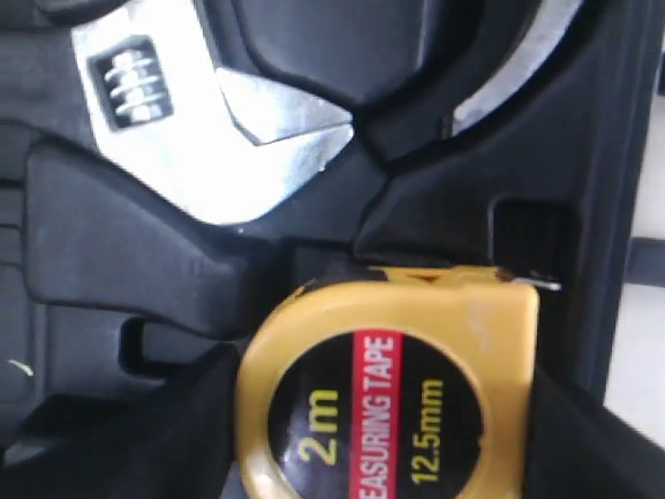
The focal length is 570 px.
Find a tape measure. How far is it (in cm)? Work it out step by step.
Pixel: (383, 392)
Opposite edges: (236, 410), (526, 410)
Span in the image = 526 - 236 = 290 px
Real span ~ 5.4 cm
Distance from the camera = focal length * real span / span in the image = 570 * 5.4 / 290 = 10.6 cm
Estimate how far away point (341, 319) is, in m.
0.102
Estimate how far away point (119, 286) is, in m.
0.121
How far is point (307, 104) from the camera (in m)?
0.115
